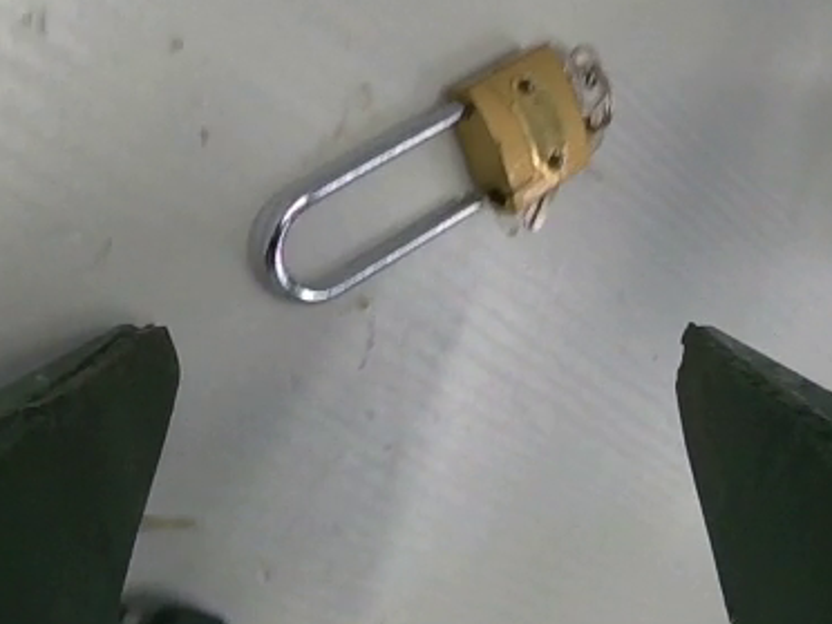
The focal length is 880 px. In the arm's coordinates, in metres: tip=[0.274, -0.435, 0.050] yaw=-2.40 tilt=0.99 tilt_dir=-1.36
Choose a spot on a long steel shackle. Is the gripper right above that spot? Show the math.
Long steel shackle: pixel (347, 218)
Going straight down, the gripper lands at: (324, 318)
Gap right in the picture: about 0.005 m
Gap up in the picture: about 0.020 m
Picture right, in the arm's axes = (cos(yaw), sin(yaw)) = (cos(-2.40), sin(-2.40)) = (-0.737, -0.675)
Picture up, in the arm's axes = (-sin(yaw), cos(yaw)) = (0.675, -0.737)
Move = gap right * picture right + gap up * picture up = 0.005 * (-0.737, -0.675) + 0.020 * (0.675, -0.737) = (0.010, -0.018) m
Goal = tip + move = (0.274, -0.435) + (0.010, -0.018) = (0.284, -0.453) m
Length of the move = sqrt(0.010^2 + (-0.018)^2) = 0.021 m
Lined up (within 0.02 m)? 0.021 >= 0.02, so no
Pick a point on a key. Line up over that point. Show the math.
Key: pixel (589, 95)
Going straight down, the gripper lands at: (324, 318)
Gap right in the picture: about 0.067 m
Gap up in the picture: about 0.047 m
Picture right, in the arm's axes = (cos(yaw), sin(yaw)) = (cos(-2.40), sin(-2.40)) = (-0.737, -0.675)
Picture up, in the arm's axes = (-sin(yaw), cos(yaw)) = (0.675, -0.737)
Move = gap right * picture right + gap up * picture up = 0.067 * (-0.737, -0.675) + 0.047 * (0.675, -0.737) = (-0.018, -0.080) m
Goal = tip + move = (0.274, -0.435) + (-0.018, -0.080) = (0.256, -0.515) m
Length of the move = sqrt((-0.018)^2 + (-0.080)^2) = 0.082 m
Lined up to begin with (within 0.02 m)? 0.082 >= 0.02, so no
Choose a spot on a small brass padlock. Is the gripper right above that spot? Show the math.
Small brass padlock: pixel (524, 121)
Going straight down, the gripper lands at: (324, 318)
Gap right in the picture: about 0.041 m
Gap up in the picture: about 0.039 m
Picture right, in the arm's axes = (cos(yaw), sin(yaw)) = (cos(-2.40), sin(-2.40)) = (-0.737, -0.675)
Picture up, in the arm's axes = (-sin(yaw), cos(yaw)) = (0.675, -0.737)
Move = gap right * picture right + gap up * picture up = 0.041 * (-0.737, -0.675) + 0.039 * (0.675, -0.737) = (-0.004, -0.056) m
Goal = tip + move = (0.274, -0.435) + (-0.004, -0.056) = (0.270, -0.491) m
Length of the move = sqrt((-0.004)^2 + (-0.056)^2) = 0.056 m
Lined up (within 0.02 m)? 0.056 >= 0.02, so no
